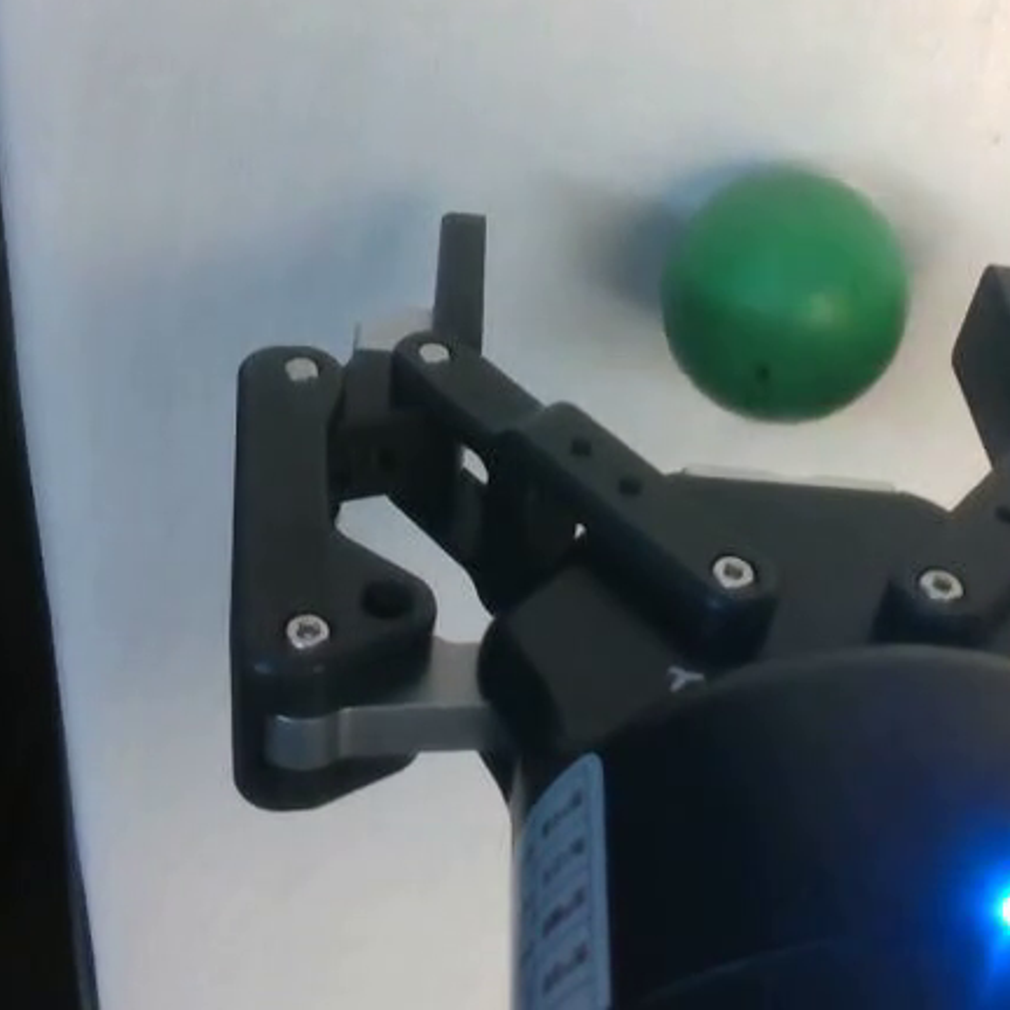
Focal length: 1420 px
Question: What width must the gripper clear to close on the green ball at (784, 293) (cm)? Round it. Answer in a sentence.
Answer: The green ball at (784, 293) has a width of 4 cm.

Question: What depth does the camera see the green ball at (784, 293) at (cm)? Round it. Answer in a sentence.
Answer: The green ball at (784, 293) sits 23 cm from the camera.

